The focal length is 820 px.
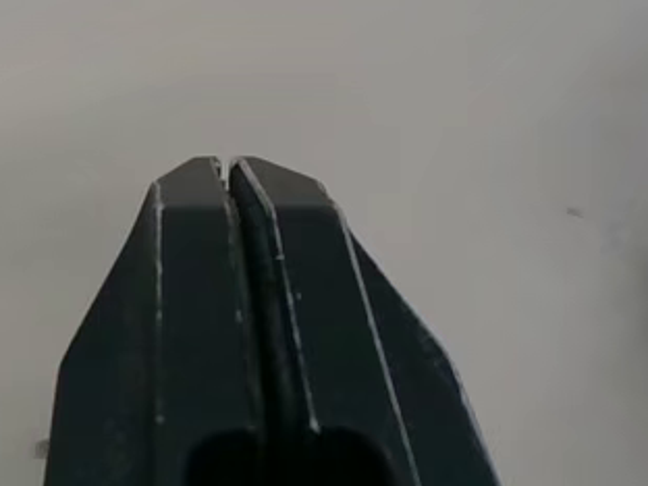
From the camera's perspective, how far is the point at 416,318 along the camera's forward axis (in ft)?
0.223

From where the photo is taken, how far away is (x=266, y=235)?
72mm

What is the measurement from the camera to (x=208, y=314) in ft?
0.208

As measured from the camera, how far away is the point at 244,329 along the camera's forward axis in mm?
63

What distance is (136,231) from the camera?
7.2 centimetres

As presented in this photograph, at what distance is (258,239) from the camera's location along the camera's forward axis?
7.2 centimetres

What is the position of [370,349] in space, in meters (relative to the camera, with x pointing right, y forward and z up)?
(0.003, 0.064, -0.008)

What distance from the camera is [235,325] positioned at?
6.3 cm

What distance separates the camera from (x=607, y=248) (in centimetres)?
14.2

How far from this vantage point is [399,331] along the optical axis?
0.066 m
